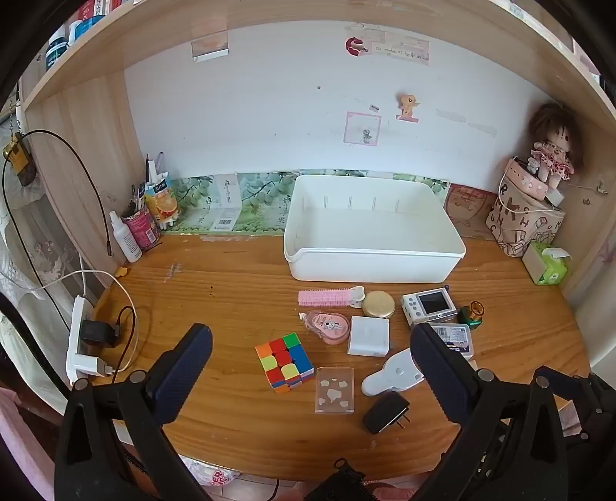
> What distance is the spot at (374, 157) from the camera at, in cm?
47.4 cm
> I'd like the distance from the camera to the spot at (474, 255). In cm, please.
45.6 cm
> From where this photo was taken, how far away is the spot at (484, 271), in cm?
42.0 cm
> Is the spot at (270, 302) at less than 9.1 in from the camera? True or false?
False
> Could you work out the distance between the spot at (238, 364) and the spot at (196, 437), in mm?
131 mm
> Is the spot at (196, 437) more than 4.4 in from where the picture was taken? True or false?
True
